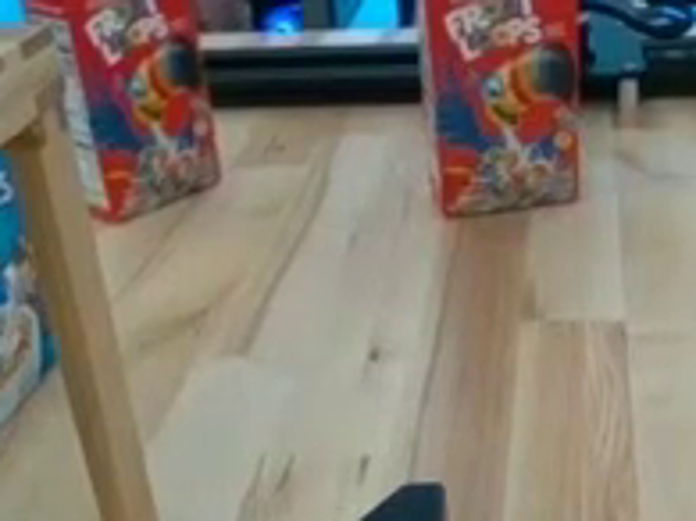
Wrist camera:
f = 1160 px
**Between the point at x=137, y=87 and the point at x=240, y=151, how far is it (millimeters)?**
121mm

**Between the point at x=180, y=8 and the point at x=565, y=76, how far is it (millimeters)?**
208mm

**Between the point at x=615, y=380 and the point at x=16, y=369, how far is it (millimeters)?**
237mm

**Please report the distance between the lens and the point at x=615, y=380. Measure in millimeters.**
449mm

